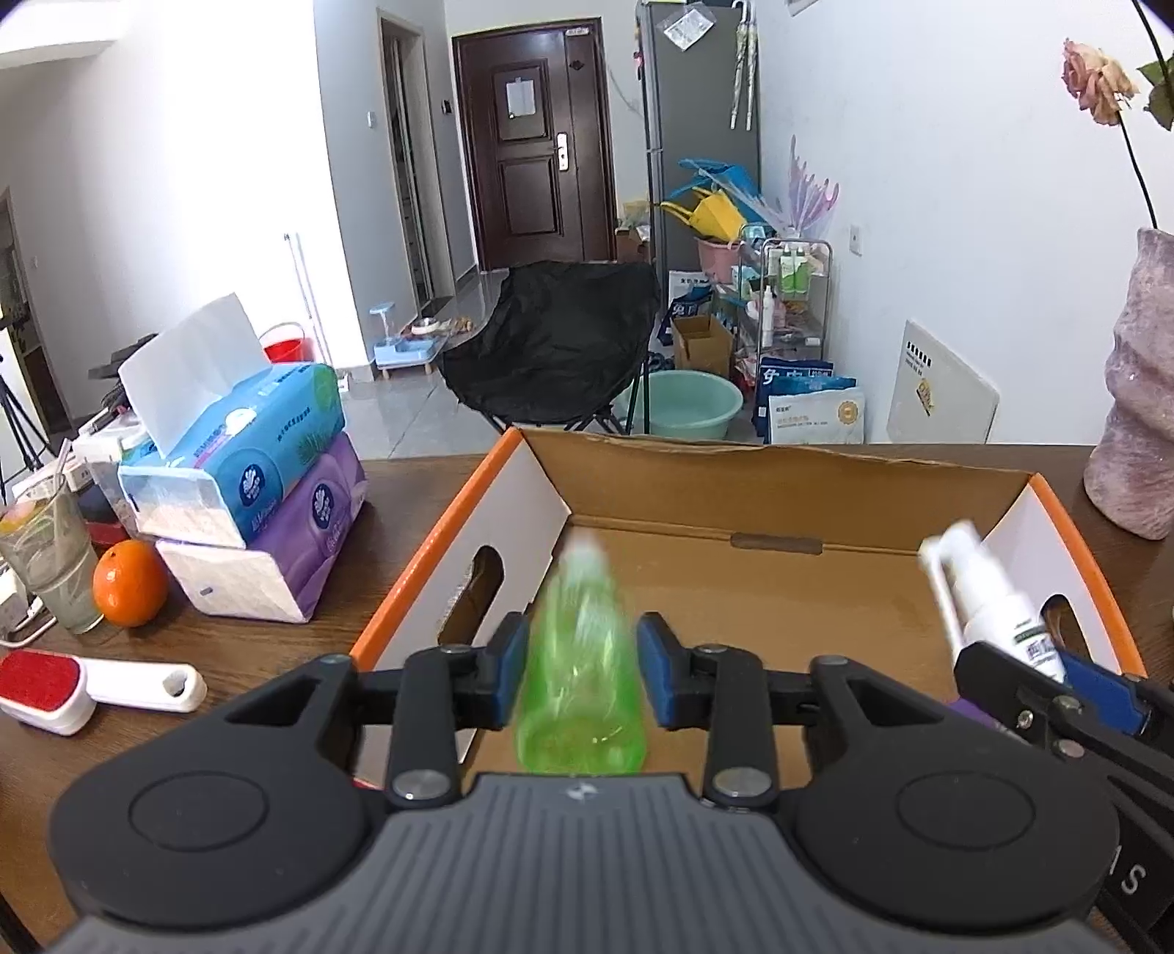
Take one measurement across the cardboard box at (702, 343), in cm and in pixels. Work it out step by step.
Actual size ≈ 23.0 cm
Endpoints: (674, 340), (732, 348)
Size in the image = √((732 - 674)² + (348 - 340)²) = 59 px
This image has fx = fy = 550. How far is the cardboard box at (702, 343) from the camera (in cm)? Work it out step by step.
Depth = focal length × actual size / size in the image = 550 × 23.0 / 59 = 214.4 cm
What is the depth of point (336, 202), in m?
2.11
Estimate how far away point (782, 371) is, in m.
1.73
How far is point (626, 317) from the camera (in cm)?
145.6
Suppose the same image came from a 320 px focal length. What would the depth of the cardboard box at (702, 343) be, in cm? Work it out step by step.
Depth = focal length × actual size / size in the image = 320 × 23.0 / 59 = 124.7 cm
